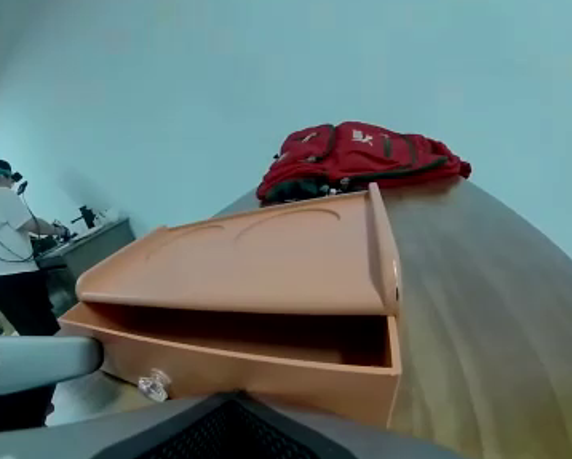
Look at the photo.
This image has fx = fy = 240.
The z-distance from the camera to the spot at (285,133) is 88 centimeters.
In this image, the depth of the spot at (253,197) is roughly 74 centimeters.
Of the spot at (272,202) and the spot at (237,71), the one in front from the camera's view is the spot at (272,202).
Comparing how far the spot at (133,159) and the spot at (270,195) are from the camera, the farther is the spot at (133,159).
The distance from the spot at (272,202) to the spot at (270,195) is 8 centimeters.
